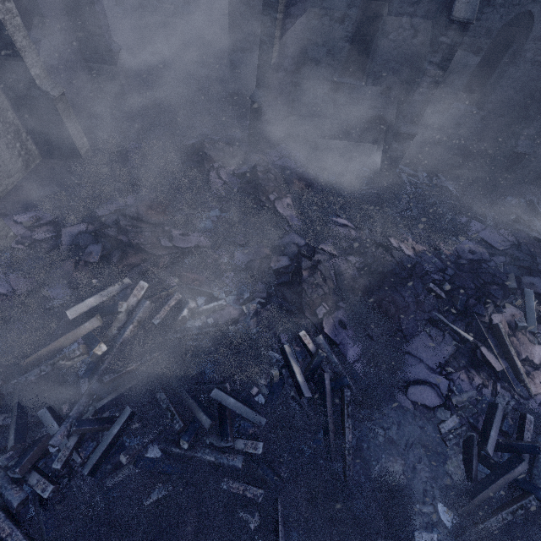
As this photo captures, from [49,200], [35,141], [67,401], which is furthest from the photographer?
[35,141]

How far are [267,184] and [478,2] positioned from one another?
7265mm

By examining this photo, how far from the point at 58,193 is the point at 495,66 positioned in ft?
48.4

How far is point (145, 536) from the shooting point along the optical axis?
166 inches

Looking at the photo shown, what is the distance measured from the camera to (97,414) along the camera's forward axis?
520cm

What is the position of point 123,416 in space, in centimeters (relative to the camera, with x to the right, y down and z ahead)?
(-272, 271, 502)

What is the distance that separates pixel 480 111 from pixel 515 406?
9.99 meters

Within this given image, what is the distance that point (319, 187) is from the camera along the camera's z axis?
33.1 ft

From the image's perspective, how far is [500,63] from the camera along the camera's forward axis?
9.15m

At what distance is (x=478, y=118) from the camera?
10203 millimetres

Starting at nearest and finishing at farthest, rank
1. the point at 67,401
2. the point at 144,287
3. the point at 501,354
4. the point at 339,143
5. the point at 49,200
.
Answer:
1. the point at 67,401
2. the point at 144,287
3. the point at 501,354
4. the point at 49,200
5. the point at 339,143

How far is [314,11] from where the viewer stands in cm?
822

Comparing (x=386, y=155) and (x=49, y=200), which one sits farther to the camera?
(x=386, y=155)

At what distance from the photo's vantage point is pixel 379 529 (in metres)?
4.52

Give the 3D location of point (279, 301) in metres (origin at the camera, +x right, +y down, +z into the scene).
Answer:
(0.23, 0.79, 6.90)

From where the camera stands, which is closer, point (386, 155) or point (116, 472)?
point (116, 472)

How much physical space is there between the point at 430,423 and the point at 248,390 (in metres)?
4.09

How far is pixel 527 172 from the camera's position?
1170 cm

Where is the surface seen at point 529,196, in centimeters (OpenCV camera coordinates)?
(1118, -319, 1167)

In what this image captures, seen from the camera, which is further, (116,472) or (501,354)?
(501,354)

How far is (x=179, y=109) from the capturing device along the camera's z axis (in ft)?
39.2

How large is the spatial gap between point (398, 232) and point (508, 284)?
338 centimetres

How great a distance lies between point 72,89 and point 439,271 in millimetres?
14666
